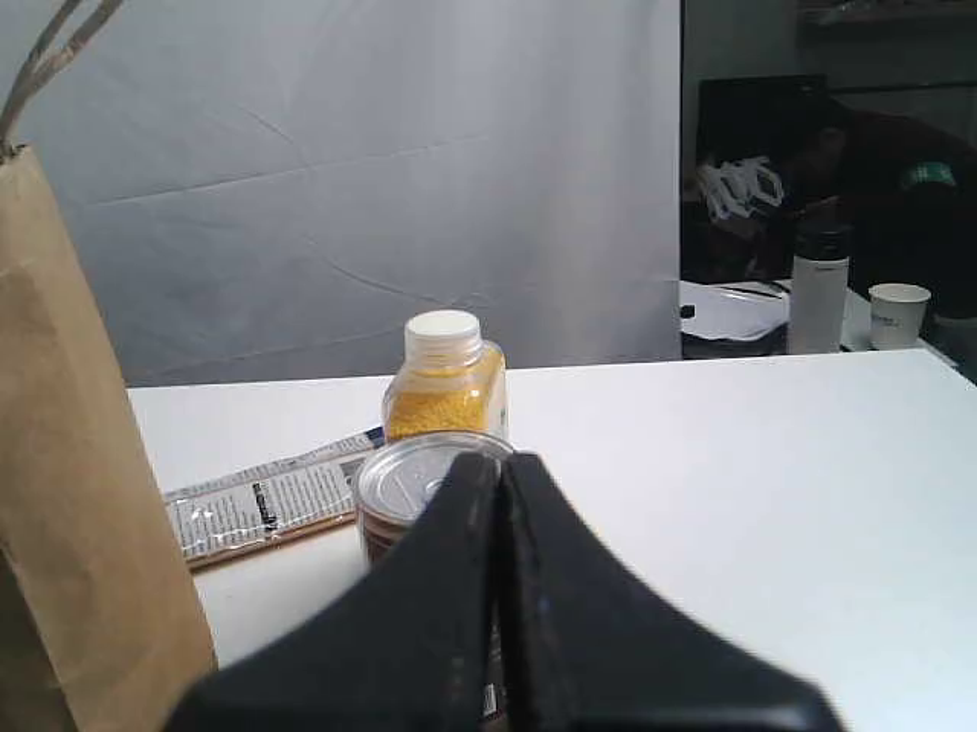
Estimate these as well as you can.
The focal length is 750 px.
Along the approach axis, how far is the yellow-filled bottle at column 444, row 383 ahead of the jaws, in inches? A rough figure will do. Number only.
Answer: 10
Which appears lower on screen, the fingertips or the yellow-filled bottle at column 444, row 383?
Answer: the fingertips
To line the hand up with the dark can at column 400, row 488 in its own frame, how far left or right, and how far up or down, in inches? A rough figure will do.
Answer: left by 1 and down by 4
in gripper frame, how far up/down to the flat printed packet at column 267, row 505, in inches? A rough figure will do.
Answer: down by 8
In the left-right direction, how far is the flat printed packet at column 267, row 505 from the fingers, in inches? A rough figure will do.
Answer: left by 5
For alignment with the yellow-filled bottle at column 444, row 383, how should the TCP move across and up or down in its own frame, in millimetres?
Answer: left by 20 and down by 83
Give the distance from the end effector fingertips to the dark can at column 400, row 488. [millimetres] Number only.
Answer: 203
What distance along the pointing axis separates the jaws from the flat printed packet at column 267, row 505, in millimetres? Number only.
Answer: 319
